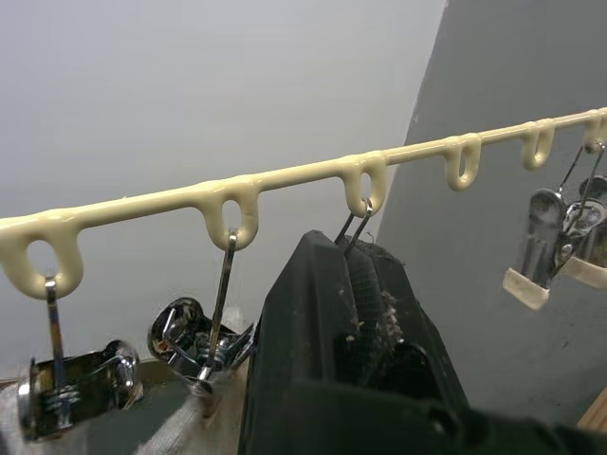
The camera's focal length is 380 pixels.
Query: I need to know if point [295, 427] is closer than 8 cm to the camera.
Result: Yes
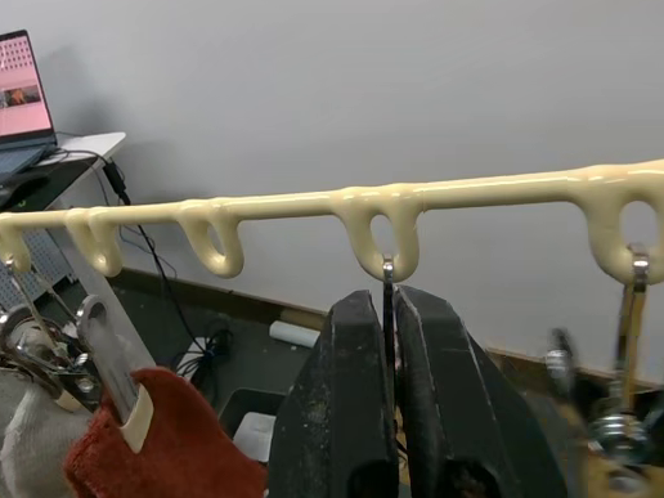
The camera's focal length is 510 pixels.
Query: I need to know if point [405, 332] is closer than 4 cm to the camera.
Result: No
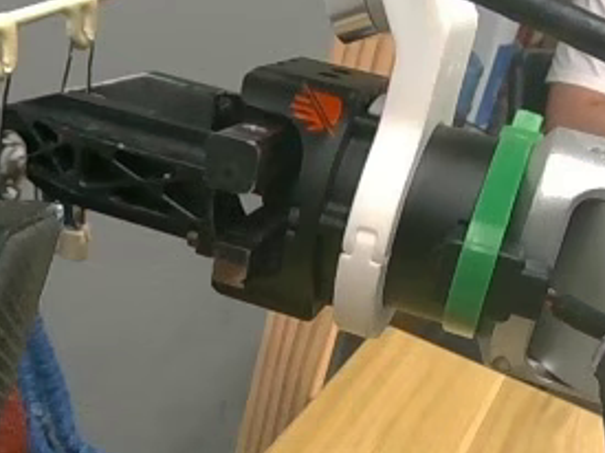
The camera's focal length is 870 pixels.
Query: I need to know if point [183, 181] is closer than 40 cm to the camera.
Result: Yes
